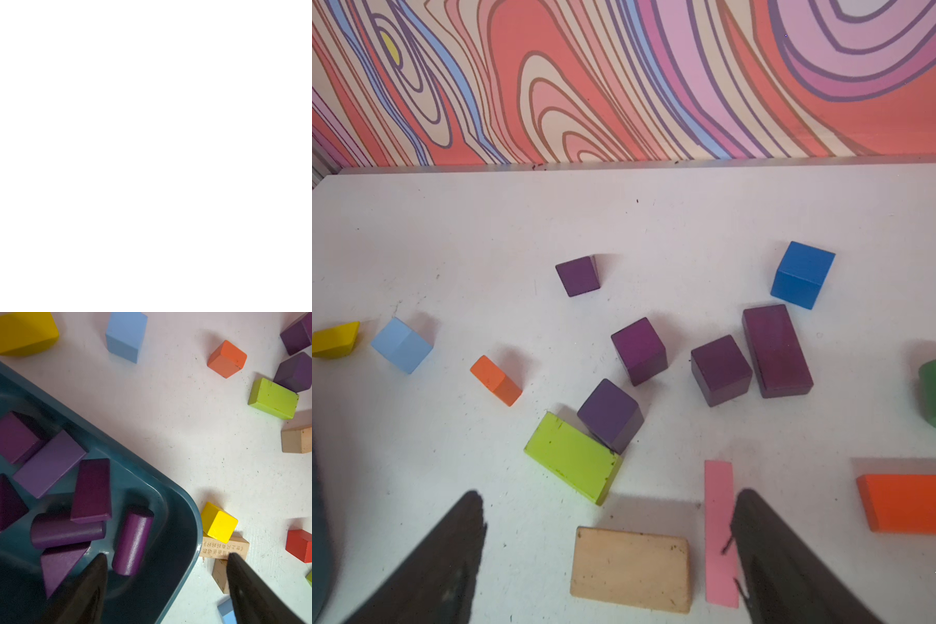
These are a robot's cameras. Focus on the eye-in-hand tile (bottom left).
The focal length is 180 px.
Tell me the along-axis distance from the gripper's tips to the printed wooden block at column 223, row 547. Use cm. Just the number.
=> 8.8
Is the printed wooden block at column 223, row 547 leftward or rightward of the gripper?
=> right
